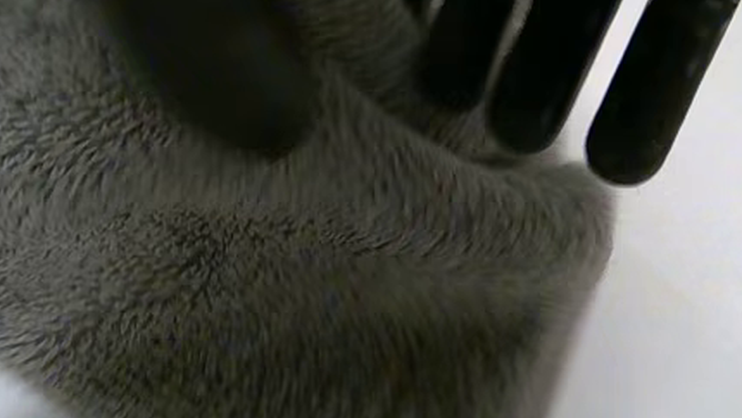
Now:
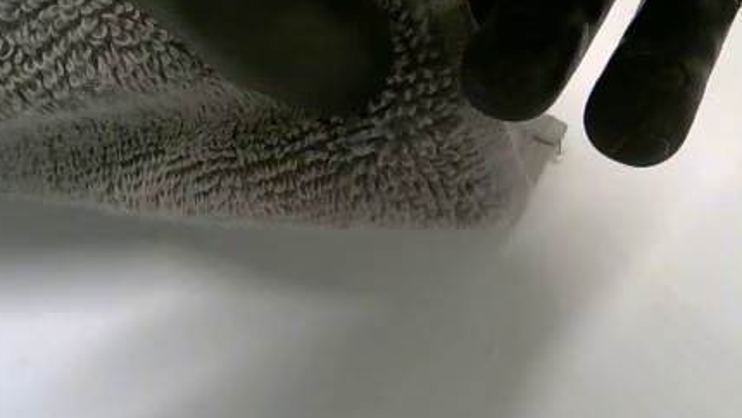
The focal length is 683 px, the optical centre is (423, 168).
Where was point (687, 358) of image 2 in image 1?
[644, 306]
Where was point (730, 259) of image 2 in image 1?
[674, 212]
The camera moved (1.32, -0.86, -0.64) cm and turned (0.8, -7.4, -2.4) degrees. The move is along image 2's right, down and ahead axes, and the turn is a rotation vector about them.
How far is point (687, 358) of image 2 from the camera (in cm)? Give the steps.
Same point in image 1: (644, 306)
Lens distortion: small
Corrected for the turn = (644, 306) rotated by (-0.8, 7.4, 2.4) degrees = (740, 335)
Shift in x = 740 - 687 = 53 px
Pixels from centre = 740 - 423 = 317 px
Depth = (focal length * move right - pixels from centre * move ahead) / shift = (683 * 1.32 - 317 * (-0.64)) / 53 = (901.56 - (-202.88)) / 53 = 1104.44 / 53 = 20.8 cm
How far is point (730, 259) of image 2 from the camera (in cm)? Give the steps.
Same point in image 1: (674, 212)
Lens distortion: small
Corrected for the turn = (674, 212) rotated by (-0.8, 7.4, 2.4) degrees = (778, 237)
Shift in x = 778 - 730 = 48 px
Pixels from centre = 778 - 423 = 355 px
Depth = (focal length * move right - pixels from centre * move ahead) / shift = (683 * 1.32 - 355 * (-0.64)) / 48 = (901.56 - (-227.2)) / 48 = 1128.76 / 48 = 23.5 cm
